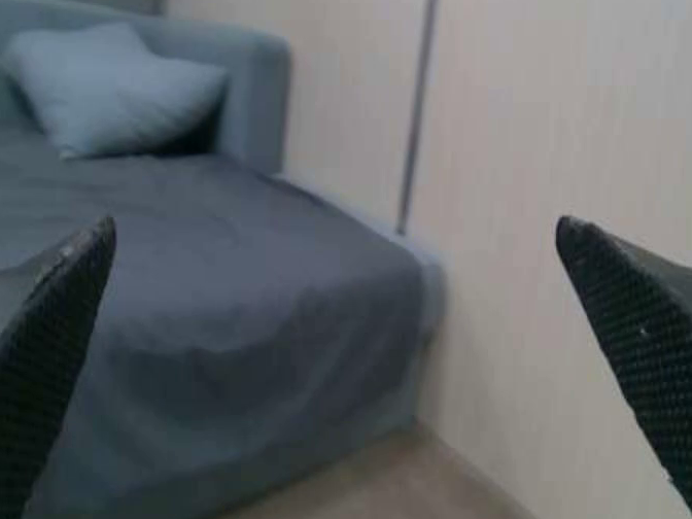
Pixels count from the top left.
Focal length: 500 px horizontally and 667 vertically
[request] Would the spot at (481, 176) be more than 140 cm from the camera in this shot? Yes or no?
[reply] No.
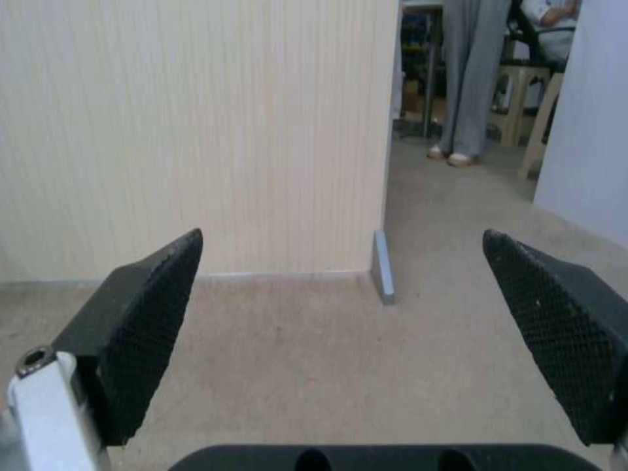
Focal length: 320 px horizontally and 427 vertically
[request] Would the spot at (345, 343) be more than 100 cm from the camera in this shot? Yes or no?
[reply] No.
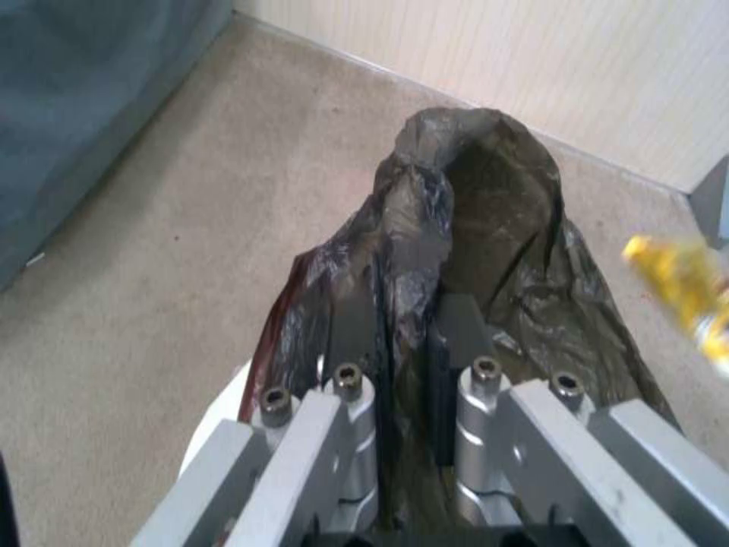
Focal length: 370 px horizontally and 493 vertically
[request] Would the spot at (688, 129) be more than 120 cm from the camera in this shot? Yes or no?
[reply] No.
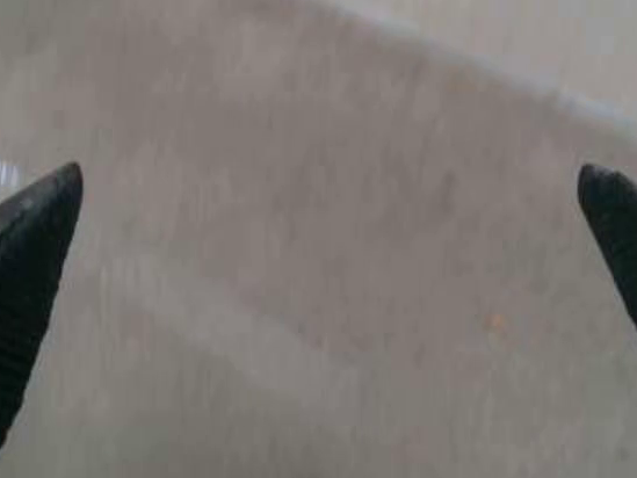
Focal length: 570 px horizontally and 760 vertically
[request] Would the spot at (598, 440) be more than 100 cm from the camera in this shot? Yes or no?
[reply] No.
